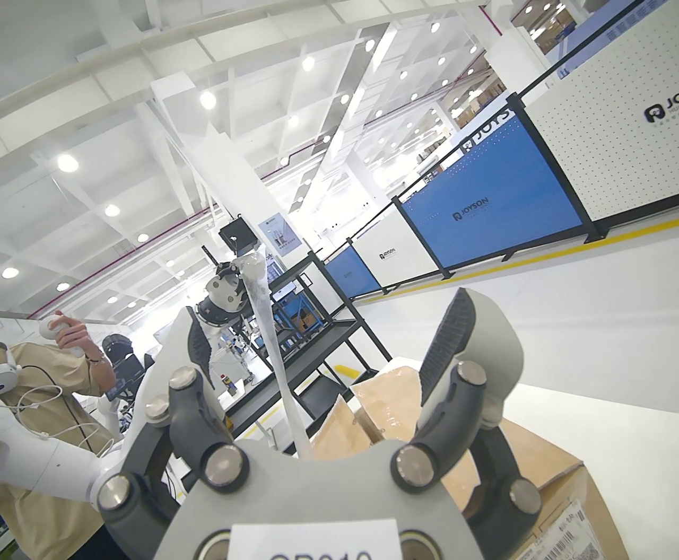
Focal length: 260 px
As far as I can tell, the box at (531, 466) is 205 millimeters from the camera.
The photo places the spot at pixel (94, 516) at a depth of 581 millimeters.
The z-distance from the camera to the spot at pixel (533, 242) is 2096 millimeters.
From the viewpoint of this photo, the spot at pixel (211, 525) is 54 millimeters away.
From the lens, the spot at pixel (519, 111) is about 1652 millimeters away.
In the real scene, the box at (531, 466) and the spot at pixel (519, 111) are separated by 2284 millimeters, point to point.
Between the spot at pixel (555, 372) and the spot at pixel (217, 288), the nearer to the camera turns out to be the spot at pixel (217, 288).
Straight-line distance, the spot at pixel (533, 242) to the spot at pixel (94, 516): 2905 millimeters.
